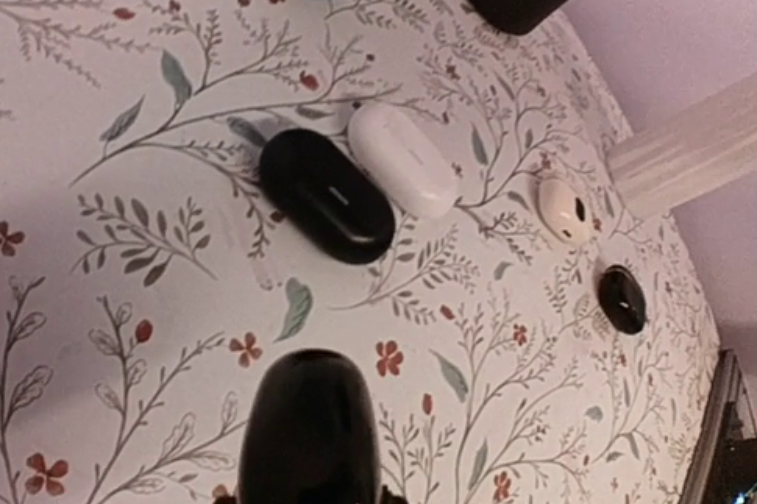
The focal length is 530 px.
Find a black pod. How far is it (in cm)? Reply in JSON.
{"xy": [309, 178], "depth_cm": 20.7}
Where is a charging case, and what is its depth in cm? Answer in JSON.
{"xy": [390, 145], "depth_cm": 24.2}
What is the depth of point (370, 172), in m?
0.249
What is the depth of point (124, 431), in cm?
15.6
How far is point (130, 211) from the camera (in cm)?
18.4
